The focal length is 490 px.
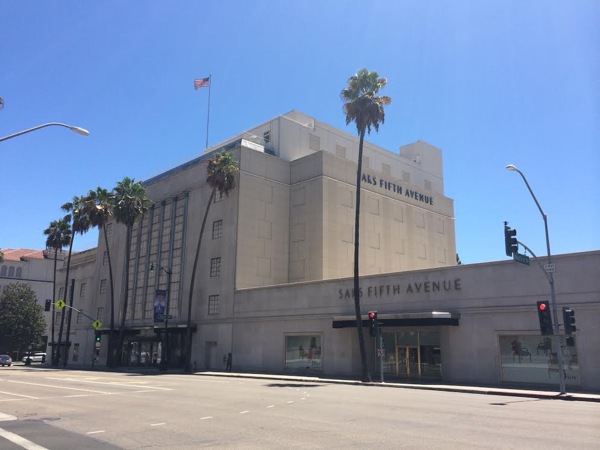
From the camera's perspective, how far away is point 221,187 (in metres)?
42.9

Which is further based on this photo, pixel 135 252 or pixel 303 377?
pixel 135 252

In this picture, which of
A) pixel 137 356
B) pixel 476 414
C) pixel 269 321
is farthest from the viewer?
pixel 137 356

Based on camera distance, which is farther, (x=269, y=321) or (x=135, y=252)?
(x=135, y=252)

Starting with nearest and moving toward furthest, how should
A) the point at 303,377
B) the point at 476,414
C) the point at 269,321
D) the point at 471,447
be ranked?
the point at 471,447 → the point at 476,414 → the point at 303,377 → the point at 269,321

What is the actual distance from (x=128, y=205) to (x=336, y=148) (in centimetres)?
2384

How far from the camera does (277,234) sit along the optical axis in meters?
48.5

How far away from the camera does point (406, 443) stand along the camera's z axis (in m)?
9.93

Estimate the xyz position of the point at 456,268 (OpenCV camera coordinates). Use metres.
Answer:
(9.61, 2.65, 30.44)

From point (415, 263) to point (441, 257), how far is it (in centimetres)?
592

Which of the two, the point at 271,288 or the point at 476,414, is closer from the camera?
the point at 476,414

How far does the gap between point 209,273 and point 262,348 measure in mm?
9916

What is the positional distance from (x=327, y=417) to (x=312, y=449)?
14.7ft

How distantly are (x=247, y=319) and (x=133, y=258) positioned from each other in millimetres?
21174

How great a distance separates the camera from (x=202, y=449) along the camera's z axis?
9445mm

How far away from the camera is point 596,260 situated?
25.2 meters

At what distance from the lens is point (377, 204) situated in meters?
52.5

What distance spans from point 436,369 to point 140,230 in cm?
3889

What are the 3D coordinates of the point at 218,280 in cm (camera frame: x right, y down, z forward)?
(-757, 519, 4600)

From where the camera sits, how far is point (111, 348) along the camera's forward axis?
54094mm

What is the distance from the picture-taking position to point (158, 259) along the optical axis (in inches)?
2106

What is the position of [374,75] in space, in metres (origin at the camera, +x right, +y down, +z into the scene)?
(5.06, -10.18, 33.75)

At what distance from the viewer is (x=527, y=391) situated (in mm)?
23578
